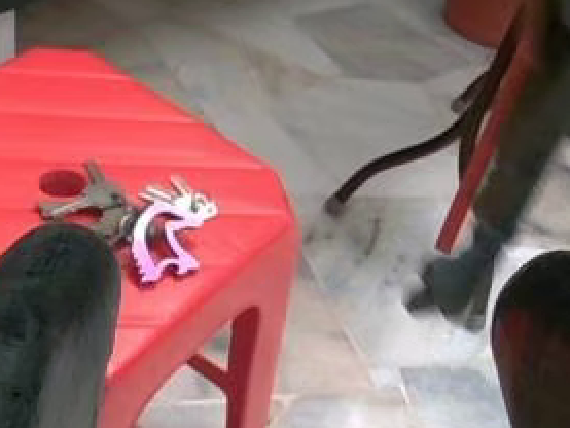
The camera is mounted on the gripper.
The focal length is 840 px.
Prompt: what depth is point (418, 377) at
A: 219.2 cm
B: 442.3 cm
C: 108.6 cm
D: 53.8 cm
Response: C

Prompt: How far away does point (254, 217) sit from the point where this was shot?
A: 42.1 cm
B: 59.1 cm
Response: B

Prompt: which is nearer, point (461, 379) or point (89, 289)
A: point (461, 379)
B: point (89, 289)
Response: B

Prompt: what is distance of point (357, 373) to the camera
A: 106.7 cm
B: 437.8 cm
C: 170.8 cm
D: 273.5 cm
Response: A

Prompt: Does the camera see point (379, 299) at a greater distance than point (196, 324)?
A: No
B: Yes
Response: B

Prompt: What is the direct line distance between point (254, 217) and point (461, 379)?
A: 112.4 cm
B: 61.1 cm
Response: B

